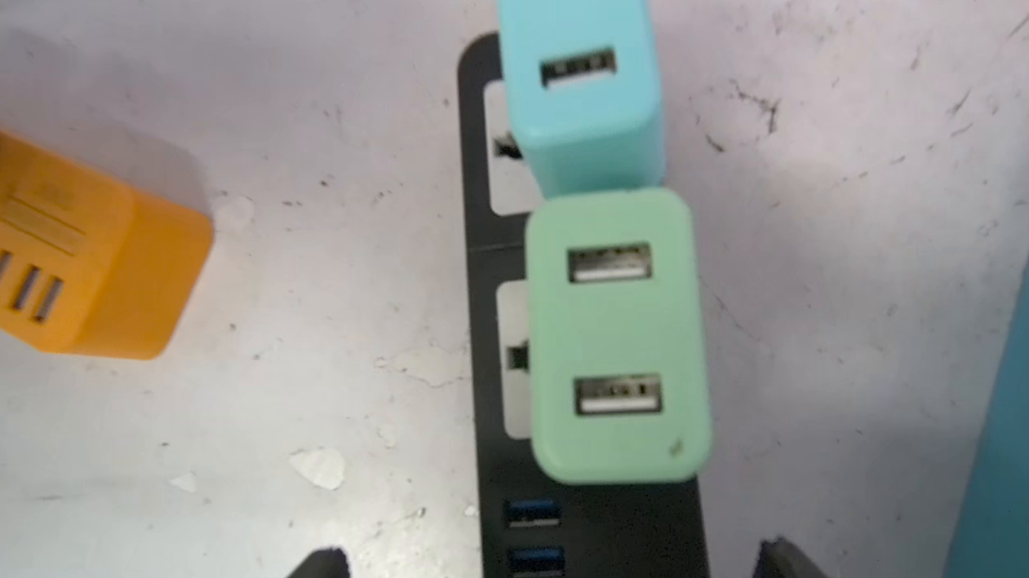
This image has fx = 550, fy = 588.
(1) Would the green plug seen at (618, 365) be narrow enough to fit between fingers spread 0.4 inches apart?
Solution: nope
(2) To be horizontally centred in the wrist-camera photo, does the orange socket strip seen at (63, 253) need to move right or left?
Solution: right
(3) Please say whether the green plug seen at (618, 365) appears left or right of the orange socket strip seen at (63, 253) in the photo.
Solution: right
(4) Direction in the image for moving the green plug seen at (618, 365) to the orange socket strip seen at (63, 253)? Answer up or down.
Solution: up
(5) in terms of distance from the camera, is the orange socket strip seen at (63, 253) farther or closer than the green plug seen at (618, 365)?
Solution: farther
